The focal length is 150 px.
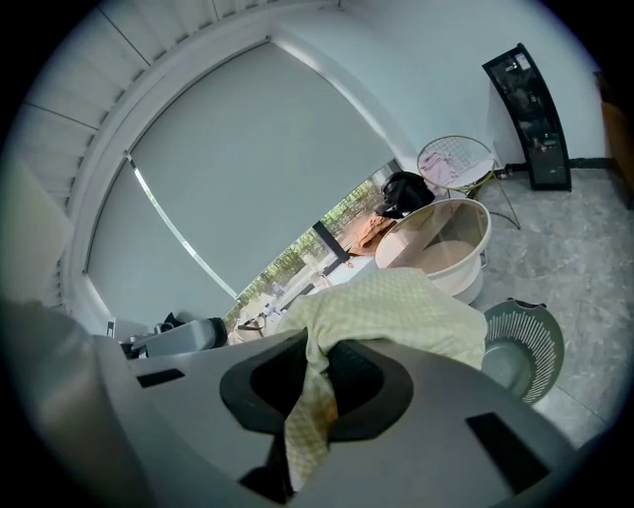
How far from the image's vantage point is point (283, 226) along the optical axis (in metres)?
1.04

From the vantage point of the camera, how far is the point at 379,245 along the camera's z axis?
0.92 metres

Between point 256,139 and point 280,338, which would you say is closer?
point 280,338

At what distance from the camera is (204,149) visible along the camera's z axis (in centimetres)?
80.8

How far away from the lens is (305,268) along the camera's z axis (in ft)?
5.12

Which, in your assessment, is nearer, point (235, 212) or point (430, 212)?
point (430, 212)

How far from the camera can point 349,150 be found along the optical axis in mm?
1016

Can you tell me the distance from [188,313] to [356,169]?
72.28 inches

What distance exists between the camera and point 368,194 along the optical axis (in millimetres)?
1415

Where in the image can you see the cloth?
(396, 308)

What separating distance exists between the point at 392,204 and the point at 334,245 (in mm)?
542

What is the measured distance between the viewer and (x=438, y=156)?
29.73 inches

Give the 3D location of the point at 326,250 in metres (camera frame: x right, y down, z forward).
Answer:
(0.045, -0.056, 1.435)

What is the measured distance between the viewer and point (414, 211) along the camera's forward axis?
906 mm

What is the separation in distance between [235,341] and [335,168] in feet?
4.85

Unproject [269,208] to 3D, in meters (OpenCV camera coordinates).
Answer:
(-0.364, -0.335, 1.000)

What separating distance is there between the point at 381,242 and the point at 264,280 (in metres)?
1.19
